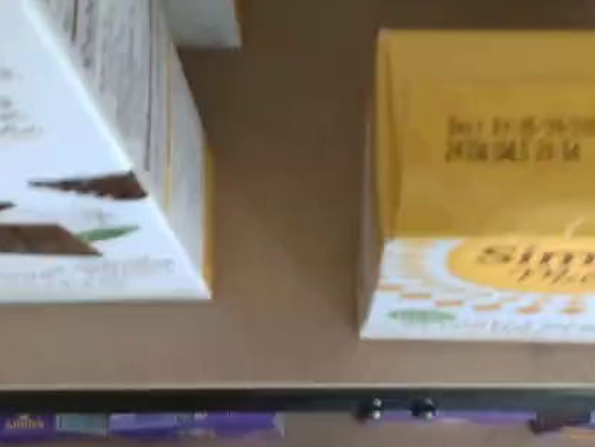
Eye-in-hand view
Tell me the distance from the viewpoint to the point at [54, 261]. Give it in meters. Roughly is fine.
0.24 meters

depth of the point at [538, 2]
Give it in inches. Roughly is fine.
13 inches

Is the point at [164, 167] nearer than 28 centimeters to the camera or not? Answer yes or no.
yes

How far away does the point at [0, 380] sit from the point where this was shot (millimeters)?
297 millimeters

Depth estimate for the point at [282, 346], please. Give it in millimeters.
297 millimeters

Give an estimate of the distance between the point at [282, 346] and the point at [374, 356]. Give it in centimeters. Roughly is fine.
3 centimeters

